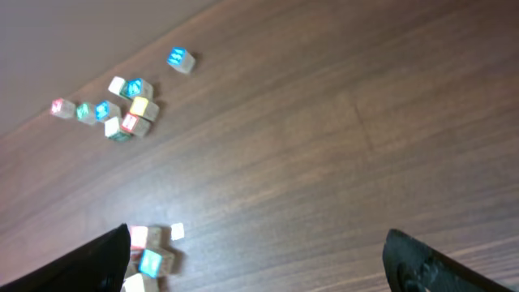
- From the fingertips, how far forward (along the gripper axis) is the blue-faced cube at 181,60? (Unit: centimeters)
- Roughly 39 cm ahead of the tips.
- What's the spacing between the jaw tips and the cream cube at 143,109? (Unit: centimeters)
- That's about 41 cm.
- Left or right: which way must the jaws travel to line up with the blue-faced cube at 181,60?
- Left!
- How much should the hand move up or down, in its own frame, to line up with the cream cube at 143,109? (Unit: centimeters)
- Move the gripper 6 cm down.
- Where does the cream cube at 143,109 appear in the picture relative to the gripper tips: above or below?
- The cream cube at 143,109 appears above the gripper tips in the picture.
